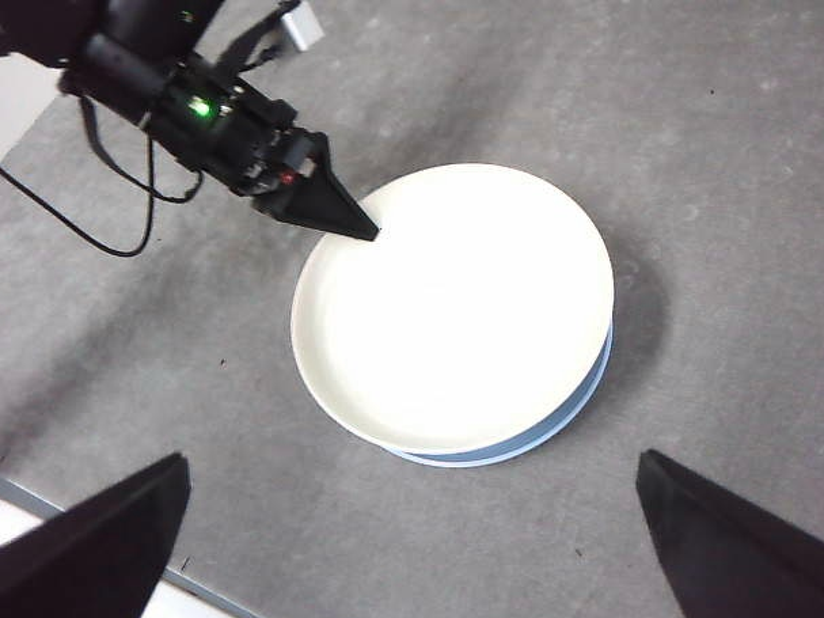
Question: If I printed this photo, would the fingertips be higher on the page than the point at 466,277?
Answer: no

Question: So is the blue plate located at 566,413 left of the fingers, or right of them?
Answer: right

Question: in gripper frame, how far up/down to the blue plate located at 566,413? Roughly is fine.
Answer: 11 centimetres down

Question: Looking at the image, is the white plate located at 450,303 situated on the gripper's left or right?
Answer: right

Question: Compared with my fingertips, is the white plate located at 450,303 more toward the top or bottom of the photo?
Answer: top

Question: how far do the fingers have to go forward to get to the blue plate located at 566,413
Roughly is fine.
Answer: about 22 centimetres

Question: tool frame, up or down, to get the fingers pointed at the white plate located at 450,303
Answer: down

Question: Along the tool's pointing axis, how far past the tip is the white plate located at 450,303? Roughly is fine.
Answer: about 29 centimetres

